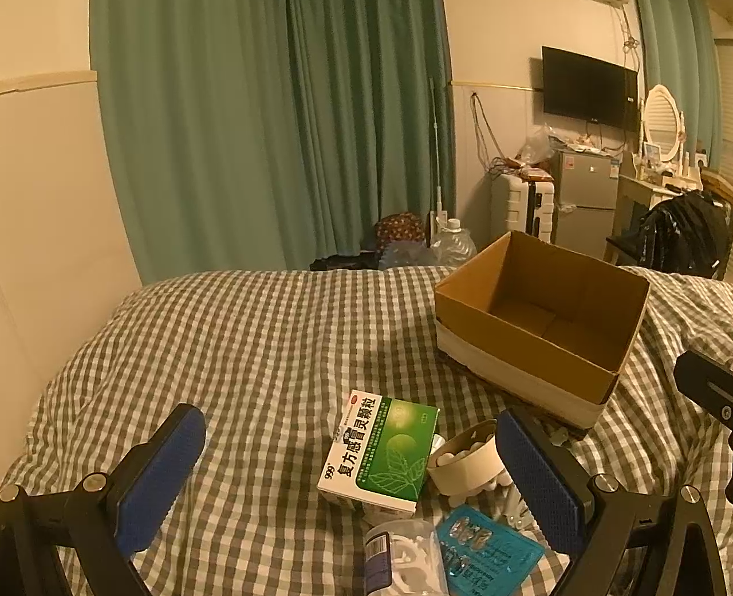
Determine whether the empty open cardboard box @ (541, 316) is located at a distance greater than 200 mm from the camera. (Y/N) Y.
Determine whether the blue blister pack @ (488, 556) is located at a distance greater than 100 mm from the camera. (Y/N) Y.
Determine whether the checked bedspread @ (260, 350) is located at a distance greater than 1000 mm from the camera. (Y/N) N.
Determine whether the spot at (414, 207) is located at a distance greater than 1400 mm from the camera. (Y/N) Y.
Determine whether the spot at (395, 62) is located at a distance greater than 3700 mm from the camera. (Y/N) N.
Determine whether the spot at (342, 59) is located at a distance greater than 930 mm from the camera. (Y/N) Y.
